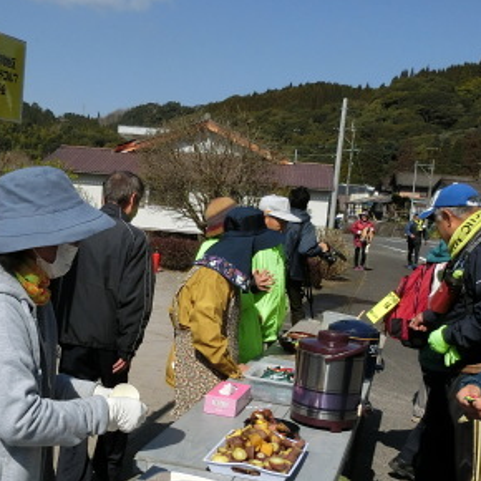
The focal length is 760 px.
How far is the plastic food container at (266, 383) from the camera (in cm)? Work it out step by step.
Endpoints: (243, 377), (294, 377)
True size ~ 25.5 cm
Apparent size = 294 - 243 = 51 px
Distance from the camera = focal length * true size / apparent size = 760 * 25.5 / 51 = 380.0 cm
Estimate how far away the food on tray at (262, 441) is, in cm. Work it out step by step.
Endpoints: (211, 453), (303, 453)
True size ~ 33.5 cm
Apparent size = 303 - 211 = 92 px
Distance from the camera = focal length * true size / apparent size = 760 * 33.5 / 92 = 276.7 cm
